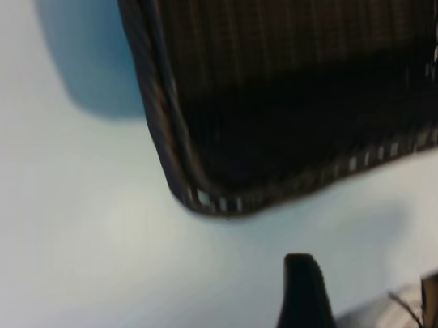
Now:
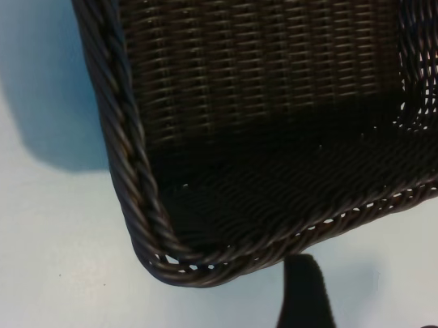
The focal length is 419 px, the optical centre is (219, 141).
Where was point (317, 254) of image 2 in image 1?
[344, 197]
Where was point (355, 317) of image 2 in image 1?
[381, 255]
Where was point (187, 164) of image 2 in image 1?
[217, 112]
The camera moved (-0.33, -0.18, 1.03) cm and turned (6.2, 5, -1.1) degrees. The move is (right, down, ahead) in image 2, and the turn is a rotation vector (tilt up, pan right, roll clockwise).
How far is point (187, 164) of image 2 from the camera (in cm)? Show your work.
In image 1: (217, 112)
Lens distortion: small
Without the rotation = (217, 112) rotated by (-6.2, -5, 1.1) degrees = (180, 157)
Shift in x = 180 - 187 = -7 px, too small to triangulate
Depth ≈ 14.4 cm
